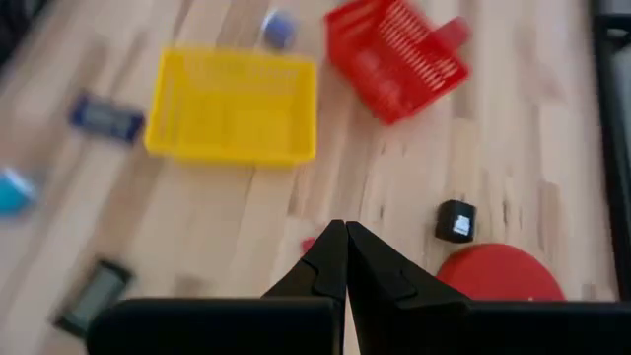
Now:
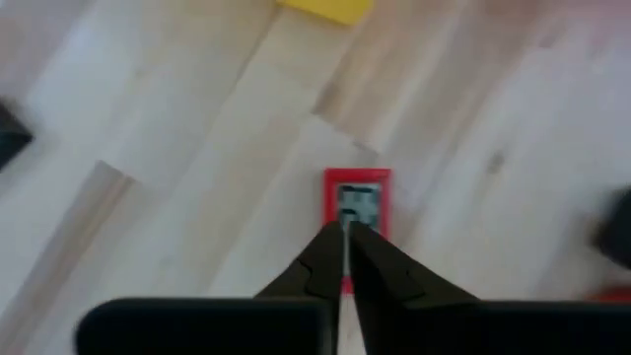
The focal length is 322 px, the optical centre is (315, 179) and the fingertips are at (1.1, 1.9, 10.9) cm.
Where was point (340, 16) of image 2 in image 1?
[288, 158]
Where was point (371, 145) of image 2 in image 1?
[320, 222]
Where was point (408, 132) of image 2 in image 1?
[336, 210]
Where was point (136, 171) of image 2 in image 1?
[201, 272]
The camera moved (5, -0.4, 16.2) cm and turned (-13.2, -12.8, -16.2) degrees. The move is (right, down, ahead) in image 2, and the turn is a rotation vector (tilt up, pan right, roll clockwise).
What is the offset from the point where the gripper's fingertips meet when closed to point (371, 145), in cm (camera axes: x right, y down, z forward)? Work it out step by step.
Match in image 1: (320, 222)
Lens distortion: small
Corrected for the turn = (320, 222) rotated by (13.2, 12.8, 16.2) degrees = (391, 158)
Parallax in x = 391 - 371 = 20 px
Pixels from centre = 391 - 315 = 76 px
Depth = (focal length * move right - pixels from centre * move ahead) / parallax = (322 * 5 - 76 * 16.2) / 20 = (1610 - 1231.2) / 20 = 378.8 / 20 = 18.9 cm
Right of the camera = (x - centre x) * depth / focal length = (371 - 315) * 18.9 / 322 = 3.3 cm
Down from the camera = (y - centre y) * depth / focal length = (145 - 179) * 18.9 / 322 = -2.0 cm
From the fingertips = (right, down, depth) - fingertips = (3.3, -2.0, 18.9) - (1.1, 1.9, 10.9) = (2.2, -3.9, 8.0) cm
Would closing now pinch that exact spot? no
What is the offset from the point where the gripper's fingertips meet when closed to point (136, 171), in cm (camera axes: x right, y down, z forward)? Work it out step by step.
Match in image 1: (201, 272)
Lens distortion: small
Corrected for the turn = (201, 272) rotated by (13.2, 12.8, 16.2) degrees = (269, 171)
Parallax in x = 269 - 136 = 133 px
Pixels from centre = 269 - 315 = -46 px
Depth = (focal length * move right - pixels from centre * move ahead) / parallax = (322 * 5 - (-46) * 16.2) / 133 = (1610 - (-745.2)) / 133 = 2355.2 / 133 = 17.7 cm
Right of the camera = (x - centre x) * depth / focal length = (136 - 315) * 17.7 / 322 = -9.8 cm
Down from the camera = (y - centre y) * depth / focal length = (171 - 179) * 17.7 / 322 = -0.4 cm
From the fingertips = (right, down, depth) - fingertips = (-9.8, -0.4, 17.7) - (1.1, 1.9, 10.9) = (-10.9, -2.3, 6.8) cm
Would closing now pinch that exact spot? no
